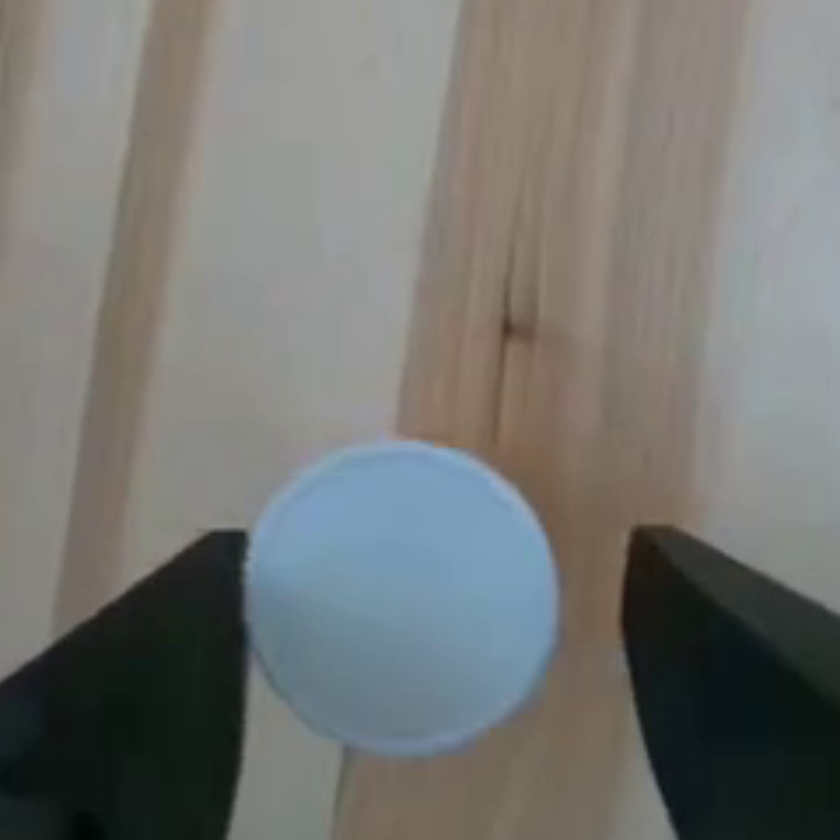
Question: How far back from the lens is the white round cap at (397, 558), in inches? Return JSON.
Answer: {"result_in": 3.7}

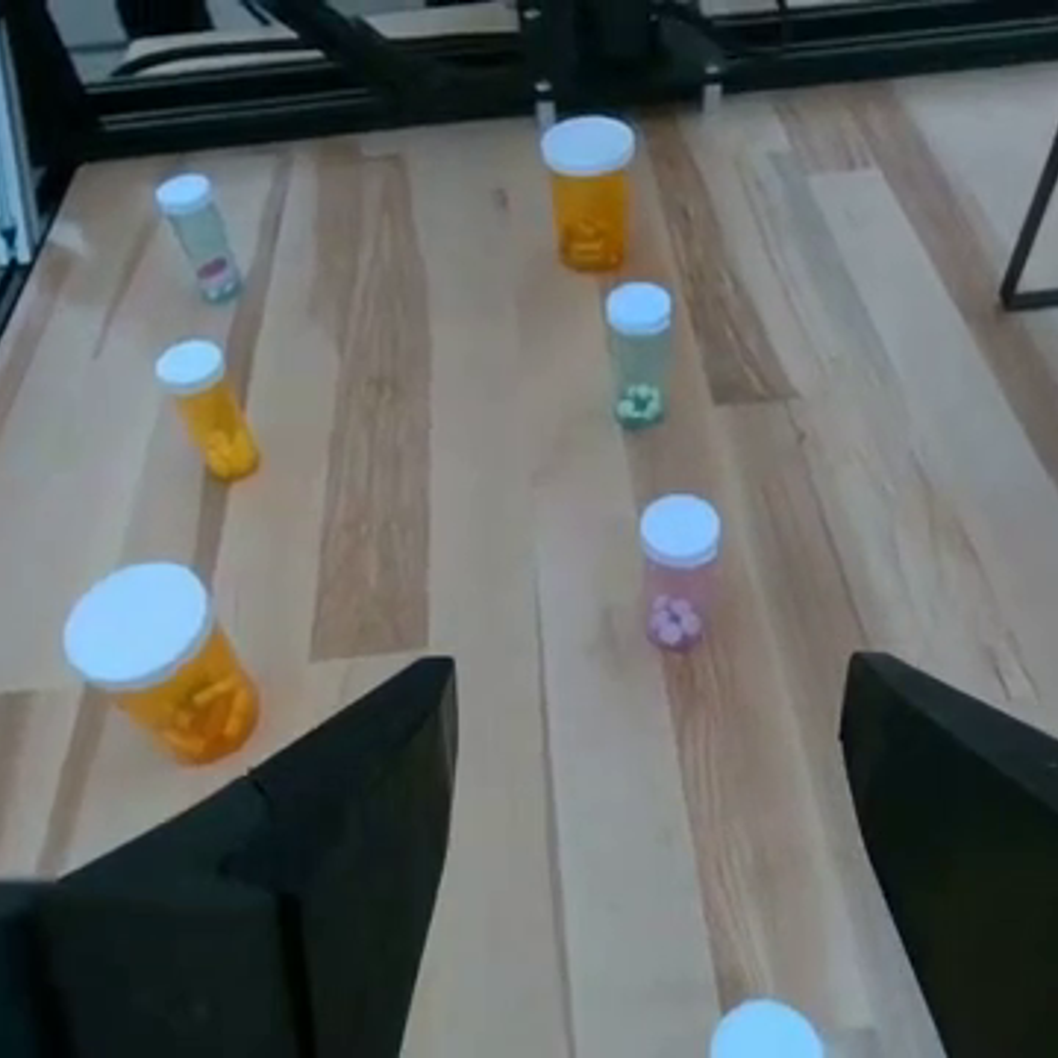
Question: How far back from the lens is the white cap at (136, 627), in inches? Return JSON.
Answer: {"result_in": 11.9}

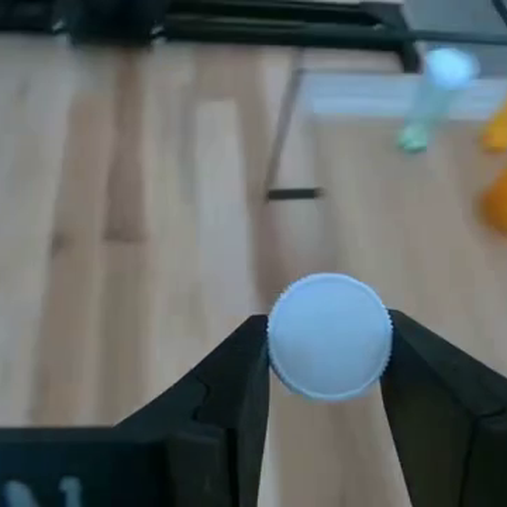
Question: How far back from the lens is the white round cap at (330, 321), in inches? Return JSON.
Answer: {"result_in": 3.8}

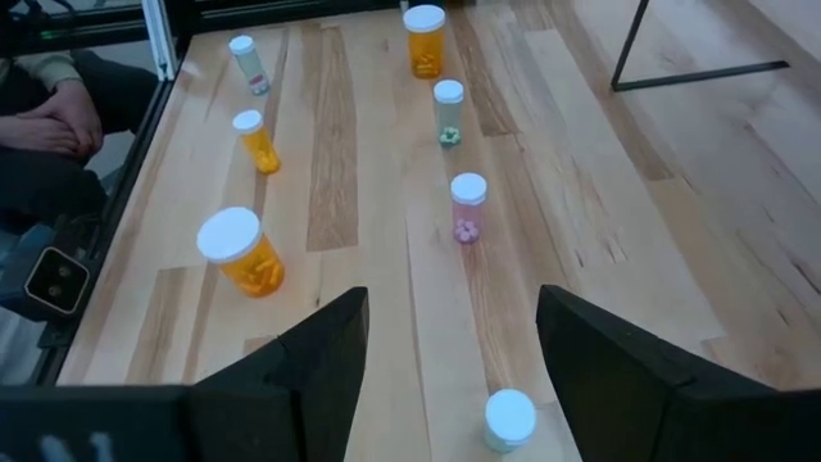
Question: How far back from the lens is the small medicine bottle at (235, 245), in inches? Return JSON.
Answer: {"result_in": 11.5}

